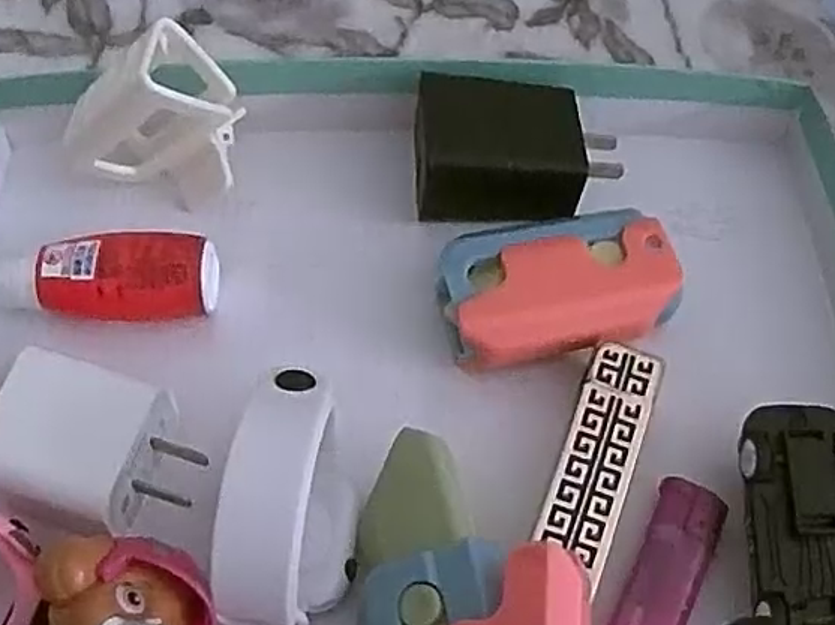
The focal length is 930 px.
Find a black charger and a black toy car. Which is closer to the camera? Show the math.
Black charger: at (499, 149), depth ≈ 26.9 cm
Black toy car: at (814, 538), depth ≈ 20.6 cm
Comparison: 20.6 < 26.9
Closer to the camera: black toy car
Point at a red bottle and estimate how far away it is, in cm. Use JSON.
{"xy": [129, 276], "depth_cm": 26.1}
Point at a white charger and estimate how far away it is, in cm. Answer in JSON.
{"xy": [77, 456], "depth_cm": 22.6}
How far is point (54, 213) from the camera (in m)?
0.300
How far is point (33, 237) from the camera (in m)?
0.295
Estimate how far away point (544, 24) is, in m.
0.338
